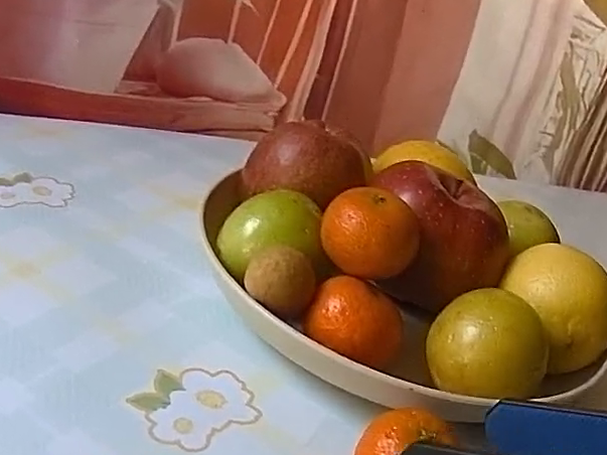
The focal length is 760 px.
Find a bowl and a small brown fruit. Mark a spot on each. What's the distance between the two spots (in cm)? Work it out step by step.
Bowl: pixel (405, 389), depth ≈ 25.1 cm
Small brown fruit: pixel (282, 279), depth ≈ 27.0 cm
Difference in the image plane ≈ 5.6 cm
Depth difference = 27.0 − 25.1 = 1.9 cm
Total distance = √(difference in the image plane² + depth difference²) = √(5.6² + 1.9²) = 5.9 cm
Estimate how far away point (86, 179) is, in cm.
38.7
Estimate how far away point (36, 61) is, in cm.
53.0
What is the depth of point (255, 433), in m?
0.259
